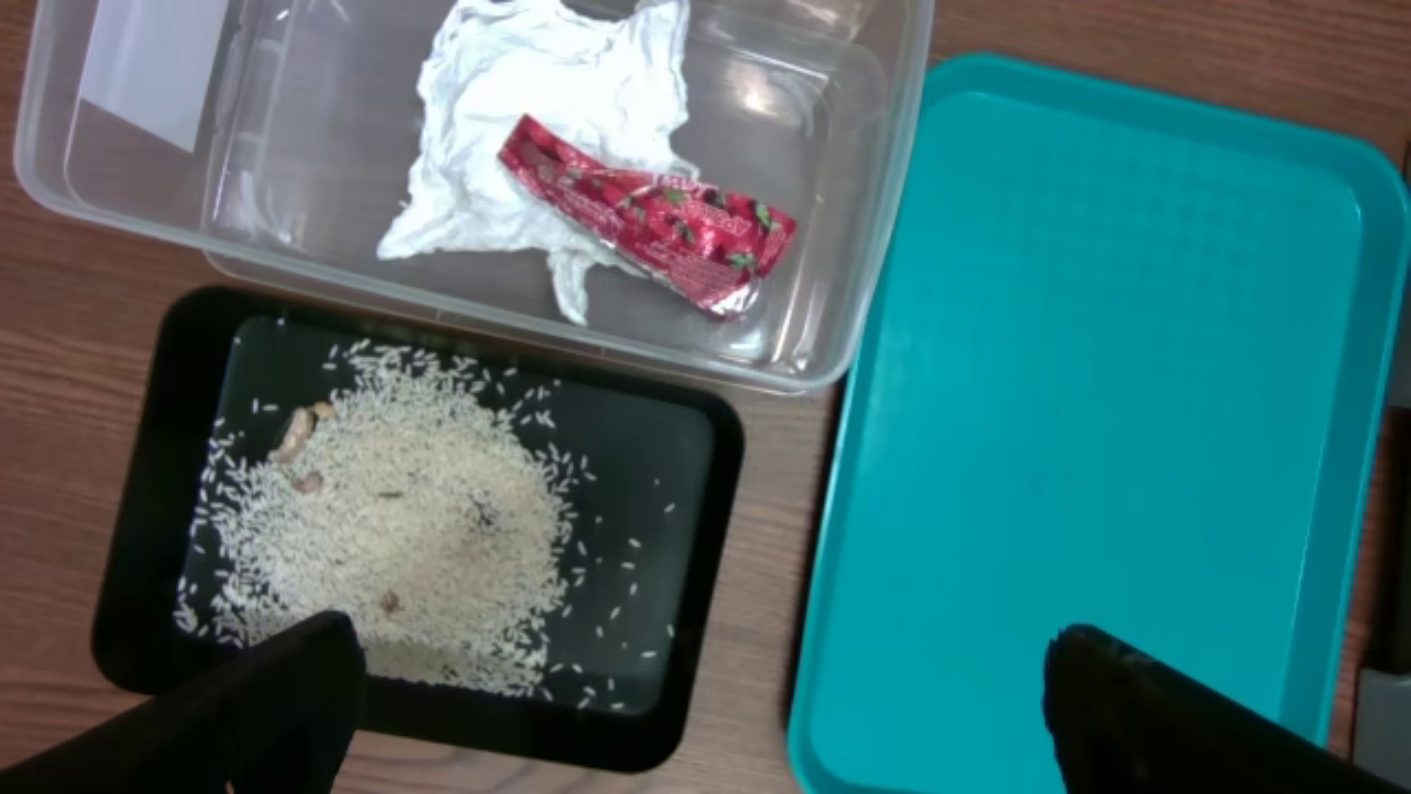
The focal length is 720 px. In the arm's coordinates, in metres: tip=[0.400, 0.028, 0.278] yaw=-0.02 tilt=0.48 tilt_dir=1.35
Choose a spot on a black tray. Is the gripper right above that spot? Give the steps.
Black tray: at (658, 433)
Spot straight below the gripper: (648, 470)
Offset right in the picture ≈ 0.005 m
Offset up in the picture ≈ 0.020 m
Picture right, in the arm's axes = (cos(yaw), sin(yaw)) = (cos(-0.02), sin(-0.02)) = (1.000, -0.020)
Picture up, in the arm's axes = (-sin(yaw), cos(yaw)) = (0.020, 1.000)
Move = offset right × picture right + offset up × picture up = 0.005 × (1.000, -0.020) + 0.020 × (0.020, 1.000) = (0.005, 0.020) m
New position = tip + move = (0.400, 0.028) + (0.005, 0.020) = (0.405, 0.048) m
Length of the move = √(0.005² + 0.020²) = 0.021 m
Lined up (within 0.02 m)? 0.021 ≥ 0.02, so no
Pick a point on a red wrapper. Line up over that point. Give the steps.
Red wrapper: at (708, 239)
Spot straight below the gripper: (648, 470)
Offset right in the picture ≈ 0.026 m
Offset up in the picture ≈ 0.114 m
Picture right, in the arm's axes = (cos(yaw), sin(yaw)) = (cos(-0.02), sin(-0.02)) = (1.000, -0.020)
Picture up, in the arm's axes = (-sin(yaw), cos(yaw)) = (0.020, 1.000)
Move = offset right × picture right + offset up × picture up = 0.026 × (1.000, -0.020) + 0.114 × (0.020, 1.000) = (0.028, 0.113) m
New position = tip + move = (0.400, 0.028) + (0.028, 0.113) = (0.428, 0.141) m
Length of the move = √(0.028² + 0.113²) = 0.116 m
Lined up before moving (within 0.02 m)? 0.116 ≥ 0.02, so no
